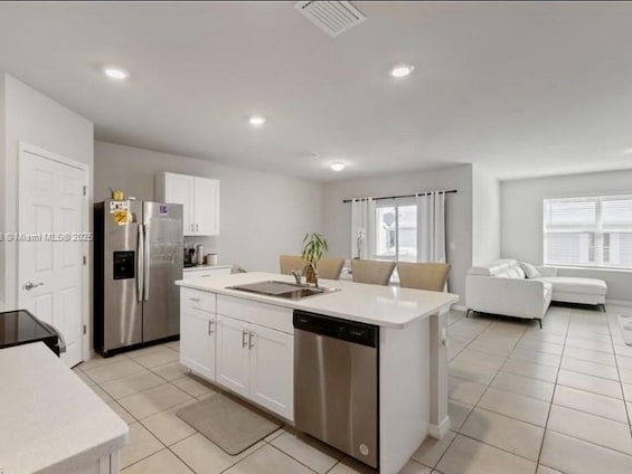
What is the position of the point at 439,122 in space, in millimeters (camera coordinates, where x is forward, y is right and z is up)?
(3571, 1334, 1246)

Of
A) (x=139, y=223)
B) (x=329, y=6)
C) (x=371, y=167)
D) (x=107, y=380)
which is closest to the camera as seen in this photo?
(x=329, y=6)

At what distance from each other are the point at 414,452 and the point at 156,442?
1.67 metres

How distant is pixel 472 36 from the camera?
202 cm

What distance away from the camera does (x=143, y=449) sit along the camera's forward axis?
2053mm

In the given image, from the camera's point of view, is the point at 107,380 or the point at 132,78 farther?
the point at 107,380

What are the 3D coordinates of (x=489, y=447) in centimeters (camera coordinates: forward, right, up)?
(212, 111, -135)

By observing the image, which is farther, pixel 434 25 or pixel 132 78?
pixel 132 78

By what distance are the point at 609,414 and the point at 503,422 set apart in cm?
86

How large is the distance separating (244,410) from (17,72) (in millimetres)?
3072

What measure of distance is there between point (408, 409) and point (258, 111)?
9.27 ft

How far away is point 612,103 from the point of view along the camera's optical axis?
3058mm

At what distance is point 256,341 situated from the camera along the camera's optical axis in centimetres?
240

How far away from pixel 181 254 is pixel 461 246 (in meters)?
4.57

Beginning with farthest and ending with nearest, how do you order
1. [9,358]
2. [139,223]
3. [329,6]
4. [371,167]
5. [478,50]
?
[371,167] > [139,223] > [478,50] > [329,6] > [9,358]

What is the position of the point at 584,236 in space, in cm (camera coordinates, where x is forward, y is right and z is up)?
(667, 541, 1)

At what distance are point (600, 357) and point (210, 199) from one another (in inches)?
207

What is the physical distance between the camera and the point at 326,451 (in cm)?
206

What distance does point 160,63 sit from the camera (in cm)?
229

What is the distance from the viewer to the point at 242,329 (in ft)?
8.20

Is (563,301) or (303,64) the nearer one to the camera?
(303,64)

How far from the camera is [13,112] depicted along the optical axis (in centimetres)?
251

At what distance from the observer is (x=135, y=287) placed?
12.4 ft
